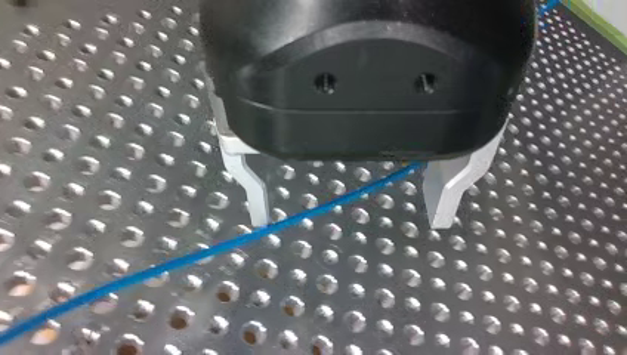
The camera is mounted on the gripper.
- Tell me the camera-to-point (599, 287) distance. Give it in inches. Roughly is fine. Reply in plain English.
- The depth of point (599, 287) is 10 in.
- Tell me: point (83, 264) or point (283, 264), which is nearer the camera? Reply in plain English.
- Looking at point (83, 264) and point (283, 264), the camera sits closer to point (83, 264).
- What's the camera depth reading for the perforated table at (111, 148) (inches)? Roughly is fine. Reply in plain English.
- Looking through the camera, the perforated table at (111, 148) is about 8 in away.
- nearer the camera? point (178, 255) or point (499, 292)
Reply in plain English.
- Weighing point (178, 255) against point (499, 292) for camera distance, the nearer is point (178, 255).
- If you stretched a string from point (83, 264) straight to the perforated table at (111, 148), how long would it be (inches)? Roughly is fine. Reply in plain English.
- The straight-line distance between point (83, 264) and the perforated table at (111, 148) is 2 in.
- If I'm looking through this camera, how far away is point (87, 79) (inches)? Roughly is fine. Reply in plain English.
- Measured from the camera, point (87, 79) is 9 in away.
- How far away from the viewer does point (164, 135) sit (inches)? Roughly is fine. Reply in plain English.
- Point (164, 135) has a depth from the camera of 9 in.
